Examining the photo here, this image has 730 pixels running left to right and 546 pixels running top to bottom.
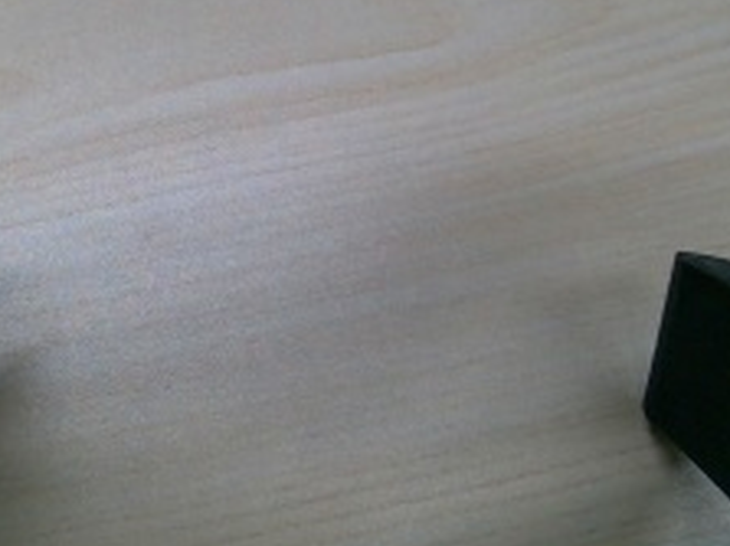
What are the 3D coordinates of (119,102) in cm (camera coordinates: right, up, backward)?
(-4.3, 3.0, -11.8)

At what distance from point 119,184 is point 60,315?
2.4 cm

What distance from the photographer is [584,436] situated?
0.357 ft

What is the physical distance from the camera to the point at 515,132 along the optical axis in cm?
12.7

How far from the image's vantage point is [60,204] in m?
0.11

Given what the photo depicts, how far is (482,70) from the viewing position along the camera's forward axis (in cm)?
13.1

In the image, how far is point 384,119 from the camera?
0.12 metres

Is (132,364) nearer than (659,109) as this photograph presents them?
Yes

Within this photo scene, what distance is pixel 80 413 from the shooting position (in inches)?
3.87

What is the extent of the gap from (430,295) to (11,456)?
6.6cm

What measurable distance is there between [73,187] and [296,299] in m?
0.04

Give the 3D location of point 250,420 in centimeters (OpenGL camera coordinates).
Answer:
(-1.7, -2.1, -10.2)

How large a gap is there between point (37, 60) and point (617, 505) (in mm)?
117

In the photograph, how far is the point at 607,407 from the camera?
0.11 meters

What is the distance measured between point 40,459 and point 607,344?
8.5cm

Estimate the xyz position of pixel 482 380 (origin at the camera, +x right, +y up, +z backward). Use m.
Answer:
(0.017, -0.016, -0.110)

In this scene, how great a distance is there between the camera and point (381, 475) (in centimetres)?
10.2

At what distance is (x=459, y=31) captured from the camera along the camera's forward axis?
0.438 feet

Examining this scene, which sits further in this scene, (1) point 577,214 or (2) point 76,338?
(1) point 577,214

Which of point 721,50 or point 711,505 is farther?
point 721,50

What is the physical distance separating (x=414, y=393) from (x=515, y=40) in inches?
2.72
